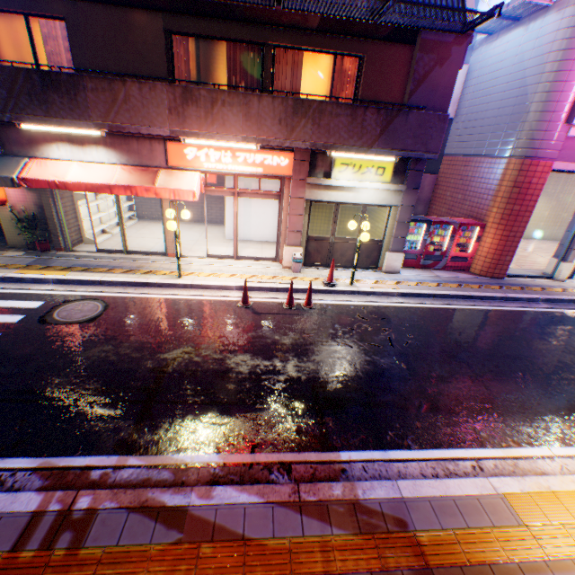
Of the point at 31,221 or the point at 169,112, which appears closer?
the point at 169,112

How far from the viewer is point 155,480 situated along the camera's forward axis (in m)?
3.95

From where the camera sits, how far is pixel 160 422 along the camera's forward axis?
15.7ft

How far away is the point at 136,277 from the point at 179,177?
3525 millimetres

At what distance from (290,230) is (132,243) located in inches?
277

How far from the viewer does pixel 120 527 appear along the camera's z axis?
3.28 meters

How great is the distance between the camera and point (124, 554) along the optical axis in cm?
306

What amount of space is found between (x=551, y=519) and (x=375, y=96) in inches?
420

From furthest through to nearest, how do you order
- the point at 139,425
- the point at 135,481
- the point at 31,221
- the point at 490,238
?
the point at 490,238
the point at 31,221
the point at 139,425
the point at 135,481

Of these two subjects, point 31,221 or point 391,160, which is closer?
point 391,160

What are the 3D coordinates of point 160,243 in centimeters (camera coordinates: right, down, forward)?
(-554, -190, 1253)

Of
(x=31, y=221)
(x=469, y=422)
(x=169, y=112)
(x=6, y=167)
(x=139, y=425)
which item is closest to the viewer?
(x=139, y=425)

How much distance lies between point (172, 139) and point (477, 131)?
12239 millimetres

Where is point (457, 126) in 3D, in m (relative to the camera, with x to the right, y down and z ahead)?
(7.95, -7.53, 13.42)

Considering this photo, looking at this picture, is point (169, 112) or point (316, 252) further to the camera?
point (316, 252)

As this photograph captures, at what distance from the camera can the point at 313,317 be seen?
8289 millimetres

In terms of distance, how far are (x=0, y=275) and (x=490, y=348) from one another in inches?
558

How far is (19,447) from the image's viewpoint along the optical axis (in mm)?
4219

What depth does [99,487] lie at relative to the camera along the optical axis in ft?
12.5

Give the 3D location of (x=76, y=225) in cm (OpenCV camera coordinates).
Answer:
(-823, -240, 1123)

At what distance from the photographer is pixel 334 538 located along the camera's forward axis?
334cm

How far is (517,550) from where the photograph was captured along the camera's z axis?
133 inches

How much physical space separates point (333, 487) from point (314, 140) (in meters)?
8.35
